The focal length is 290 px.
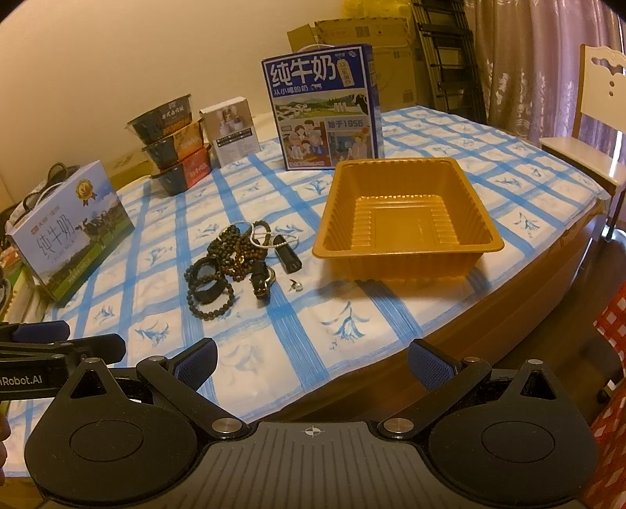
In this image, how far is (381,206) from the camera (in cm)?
47.3

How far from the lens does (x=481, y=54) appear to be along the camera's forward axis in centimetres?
123.7

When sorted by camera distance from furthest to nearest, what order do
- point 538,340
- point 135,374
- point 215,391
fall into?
point 538,340 → point 215,391 → point 135,374

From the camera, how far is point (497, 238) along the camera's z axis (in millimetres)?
275

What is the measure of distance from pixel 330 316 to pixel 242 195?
15.86 inches

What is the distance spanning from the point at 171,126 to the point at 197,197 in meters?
0.226

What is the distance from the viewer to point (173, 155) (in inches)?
27.00

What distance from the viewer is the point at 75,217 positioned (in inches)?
18.50

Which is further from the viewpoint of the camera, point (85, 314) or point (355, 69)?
point (355, 69)

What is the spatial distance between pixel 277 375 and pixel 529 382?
0.824 feet

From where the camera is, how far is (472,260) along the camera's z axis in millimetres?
302

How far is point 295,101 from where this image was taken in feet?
1.825

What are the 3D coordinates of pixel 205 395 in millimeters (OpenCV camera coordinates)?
(-115, 133, 278)

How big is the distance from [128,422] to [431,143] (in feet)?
2.705

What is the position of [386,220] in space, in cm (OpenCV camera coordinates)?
(11.5, -7.9, 44.4)

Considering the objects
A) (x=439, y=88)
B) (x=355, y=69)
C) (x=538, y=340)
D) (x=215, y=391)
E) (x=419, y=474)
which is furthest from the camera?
(x=439, y=88)

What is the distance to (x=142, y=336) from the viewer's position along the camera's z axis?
0.356 metres

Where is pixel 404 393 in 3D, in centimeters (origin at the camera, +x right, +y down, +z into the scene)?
(11.3, 15.0, 32.5)

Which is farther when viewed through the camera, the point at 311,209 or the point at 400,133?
the point at 400,133

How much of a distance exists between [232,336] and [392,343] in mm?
183

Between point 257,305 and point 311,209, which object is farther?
point 311,209

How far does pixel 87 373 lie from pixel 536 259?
1.604 ft

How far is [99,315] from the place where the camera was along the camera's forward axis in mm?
413
